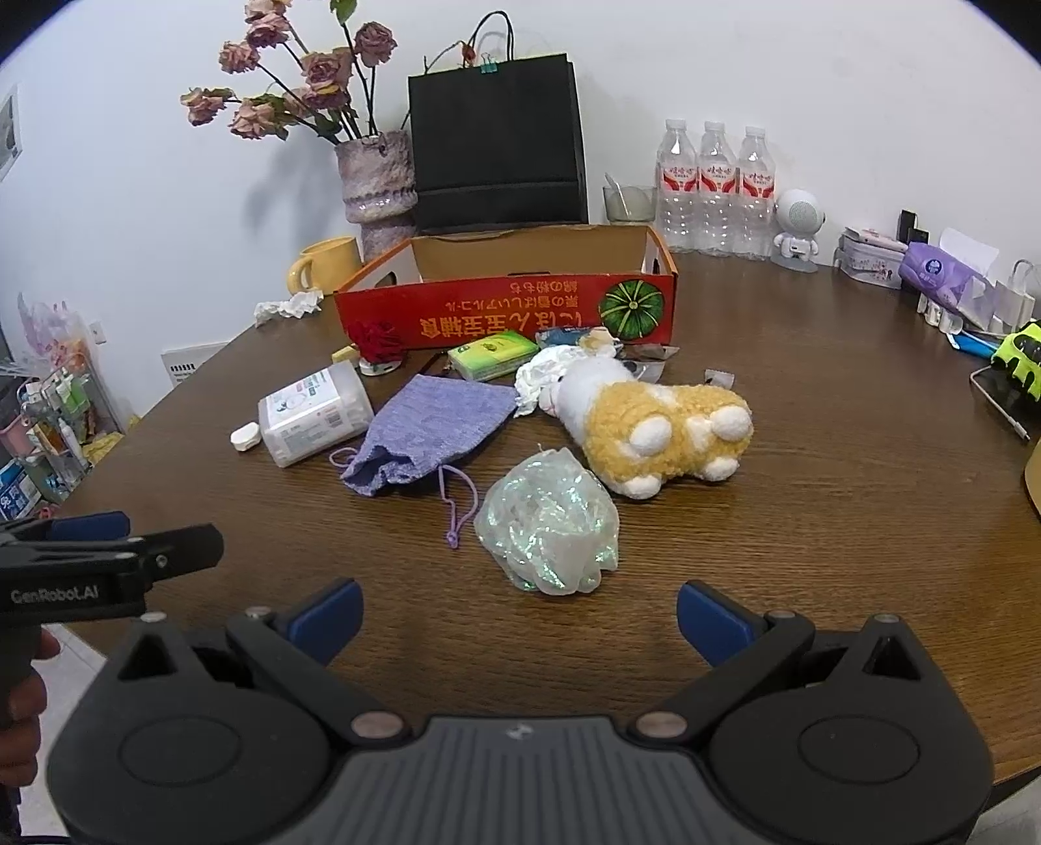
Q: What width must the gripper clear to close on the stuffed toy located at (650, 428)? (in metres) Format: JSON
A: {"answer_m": 0.06}
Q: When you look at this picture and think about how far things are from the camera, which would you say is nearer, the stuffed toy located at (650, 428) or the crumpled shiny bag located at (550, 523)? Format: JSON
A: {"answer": "crumpled shiny bag"}
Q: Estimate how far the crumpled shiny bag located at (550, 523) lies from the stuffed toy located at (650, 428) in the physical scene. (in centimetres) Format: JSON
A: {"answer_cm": 8}
